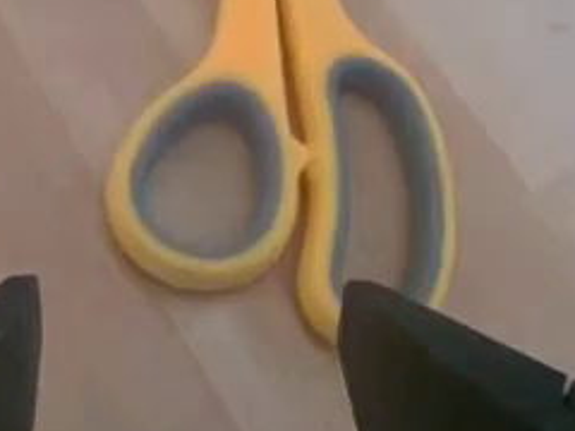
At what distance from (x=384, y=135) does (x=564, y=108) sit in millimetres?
54

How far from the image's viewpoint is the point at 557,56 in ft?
0.722

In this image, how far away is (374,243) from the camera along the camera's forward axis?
0.566 feet

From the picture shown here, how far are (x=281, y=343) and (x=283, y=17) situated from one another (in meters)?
0.077

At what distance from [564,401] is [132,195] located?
3.63 inches

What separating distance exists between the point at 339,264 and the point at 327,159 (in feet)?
0.077

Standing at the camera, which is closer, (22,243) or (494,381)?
(494,381)

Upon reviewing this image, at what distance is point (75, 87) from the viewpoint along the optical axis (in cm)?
16.5

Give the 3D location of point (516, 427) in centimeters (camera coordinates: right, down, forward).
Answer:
(1.9, 1.9, 7.4)

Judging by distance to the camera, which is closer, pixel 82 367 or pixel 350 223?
pixel 82 367

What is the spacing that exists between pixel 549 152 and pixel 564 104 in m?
0.017

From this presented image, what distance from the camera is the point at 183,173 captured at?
0.163 m

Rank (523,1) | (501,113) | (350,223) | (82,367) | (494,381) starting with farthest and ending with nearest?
(523,1) → (501,113) → (350,223) → (82,367) → (494,381)

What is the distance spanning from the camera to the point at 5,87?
0.520 feet

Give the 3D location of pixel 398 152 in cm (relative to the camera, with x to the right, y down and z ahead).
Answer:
(2.4, -1.4, 18.5)

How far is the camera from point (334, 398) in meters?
0.156

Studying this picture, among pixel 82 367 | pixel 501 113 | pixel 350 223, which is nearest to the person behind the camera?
pixel 82 367

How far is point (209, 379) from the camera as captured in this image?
0.148 metres

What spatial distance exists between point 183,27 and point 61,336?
0.265 ft

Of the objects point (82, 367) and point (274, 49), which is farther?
point (274, 49)

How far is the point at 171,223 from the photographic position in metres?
0.156

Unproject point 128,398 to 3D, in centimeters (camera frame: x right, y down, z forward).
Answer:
(-2.9, 3.4, 14.0)

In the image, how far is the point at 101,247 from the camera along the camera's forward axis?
151mm
